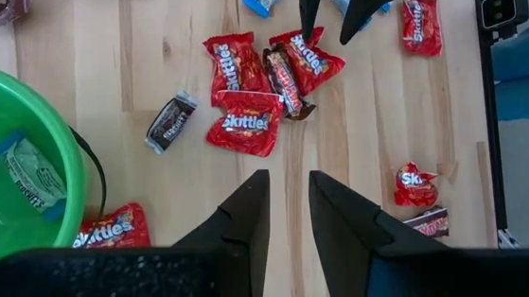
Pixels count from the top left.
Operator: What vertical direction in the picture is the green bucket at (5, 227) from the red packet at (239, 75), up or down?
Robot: down
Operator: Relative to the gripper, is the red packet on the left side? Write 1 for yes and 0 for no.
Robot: 1
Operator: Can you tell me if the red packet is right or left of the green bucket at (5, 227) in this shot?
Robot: right
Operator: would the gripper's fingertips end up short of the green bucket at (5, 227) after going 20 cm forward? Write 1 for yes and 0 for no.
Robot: 0
